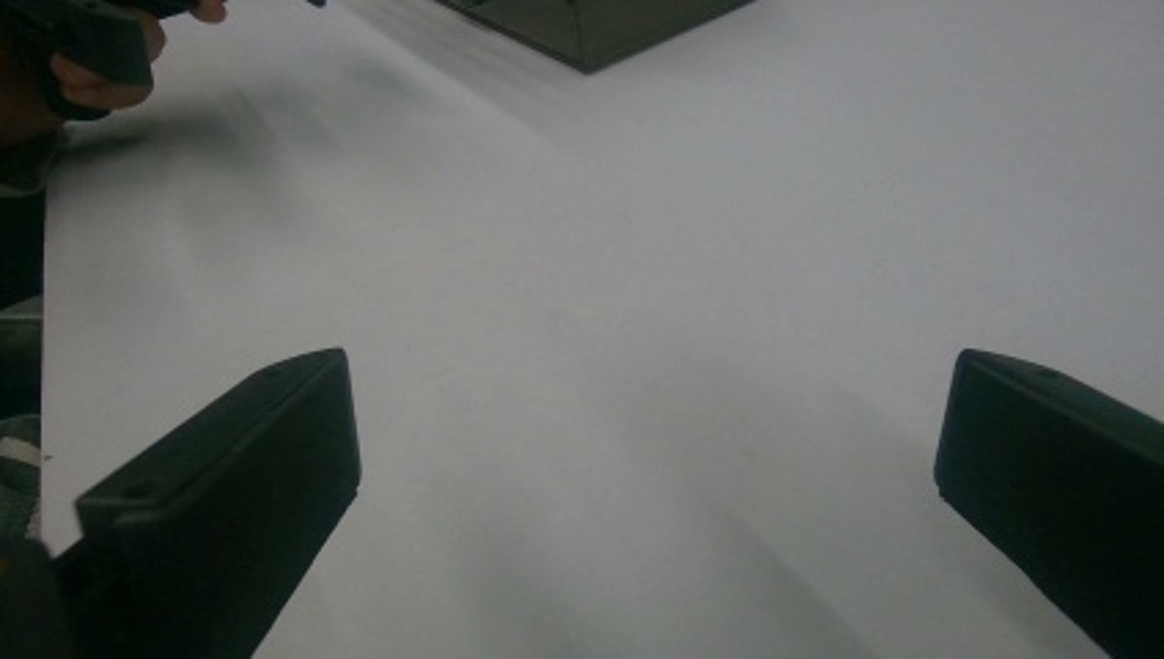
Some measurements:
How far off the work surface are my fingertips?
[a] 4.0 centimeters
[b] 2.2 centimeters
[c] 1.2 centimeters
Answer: a
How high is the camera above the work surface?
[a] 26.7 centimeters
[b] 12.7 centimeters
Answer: b
